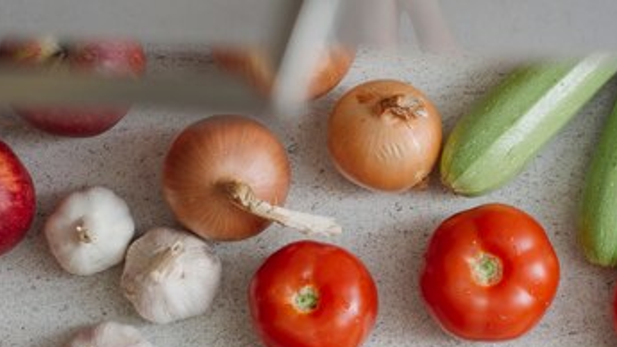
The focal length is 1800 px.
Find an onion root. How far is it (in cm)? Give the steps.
Location: (279, 211)
Edge pixels: (222, 188), (338, 233)
Size in the image = sqrt((338 - 222)^2 + (233 - 188)^2) = 124 px
Physical size: about 6.7 cm
Distance from the camera = focal length * physical size / size in the image = 1800 * 6.7 / 124 = 97.3 cm
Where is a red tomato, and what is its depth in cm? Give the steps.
Location: (489, 274)
Edge pixels: (439, 322), (540, 226)
Size in the image = sqrt((540 - 439)^2 + (322 - 226)^2) = 139 px
Physical size: about 7.7 cm
Distance from the camera = focal length * physical size / size in the image = 1800 * 7.7 / 139 = 99.7 cm
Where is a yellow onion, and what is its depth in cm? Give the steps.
Location: (233, 181)
Edge pixels: (170, 149), (337, 233)
Size in the image = sqrt((337 - 170)^2 + (233 - 149)^2) = 187 px
Physical size: about 10.2 cm
Distance from the camera = focal length * physical size / size in the image = 1800 * 10.2 / 187 = 98.2 cm
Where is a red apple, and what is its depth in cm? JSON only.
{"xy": [76, 63], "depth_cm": 83.2}
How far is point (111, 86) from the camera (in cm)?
58.7
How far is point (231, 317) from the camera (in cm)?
103.1
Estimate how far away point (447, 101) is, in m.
1.04
